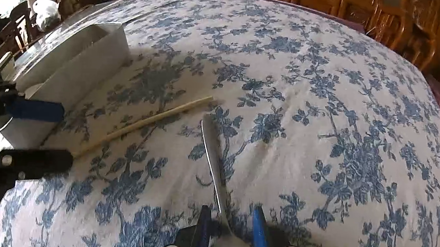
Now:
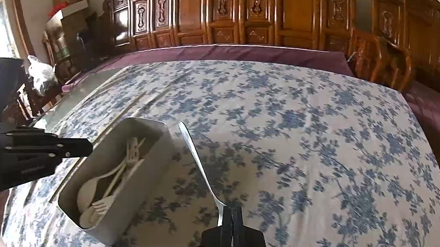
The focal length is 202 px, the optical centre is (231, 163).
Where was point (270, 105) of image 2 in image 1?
[261, 29]
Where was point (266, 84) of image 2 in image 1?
[263, 14]
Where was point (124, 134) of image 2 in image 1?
[84, 41]
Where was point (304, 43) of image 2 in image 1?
[322, 7]
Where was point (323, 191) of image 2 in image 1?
[307, 124]
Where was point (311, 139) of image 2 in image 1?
[304, 66]
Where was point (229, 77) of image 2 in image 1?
[223, 5]
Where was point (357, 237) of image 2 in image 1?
[350, 205]
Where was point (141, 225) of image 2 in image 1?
[60, 133]
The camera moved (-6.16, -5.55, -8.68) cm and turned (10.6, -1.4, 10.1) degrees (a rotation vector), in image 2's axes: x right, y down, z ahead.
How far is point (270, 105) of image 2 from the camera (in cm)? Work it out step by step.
Same point in image 1: (261, 29)
Lens distortion: too large to triangulate
Estimated depth ≈ 41.3 cm
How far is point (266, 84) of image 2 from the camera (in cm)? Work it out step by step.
Same point in image 1: (263, 14)
Lens distortion: too large to triangulate
Estimated depth ≈ 47.5 cm
